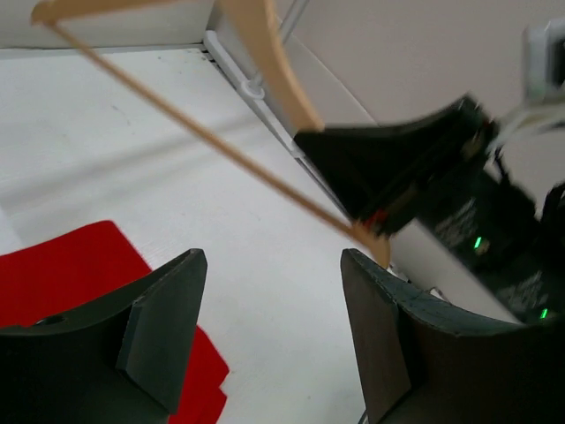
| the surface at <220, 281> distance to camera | 46.6 cm |
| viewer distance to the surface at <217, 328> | 42.9 cm |
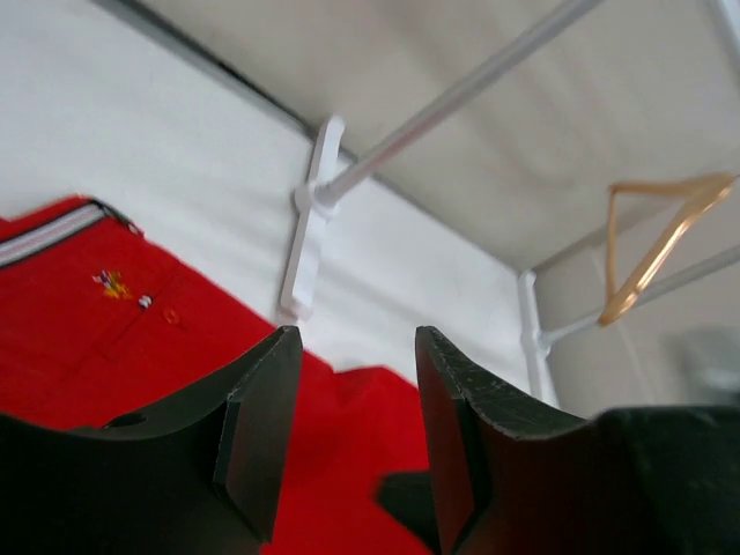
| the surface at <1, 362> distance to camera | 29.2 cm |
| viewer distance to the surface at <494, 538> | 6.7 cm |
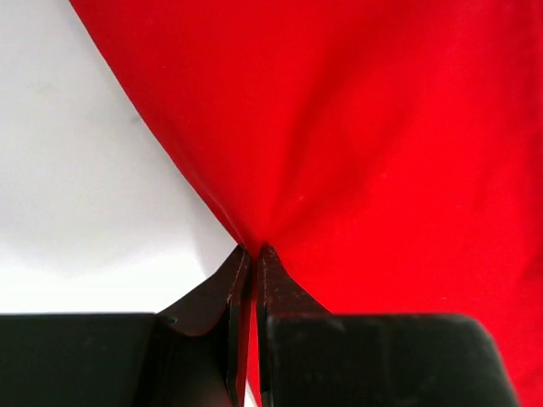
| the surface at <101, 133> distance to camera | 15.3 cm |
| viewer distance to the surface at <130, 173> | 15.9 cm |
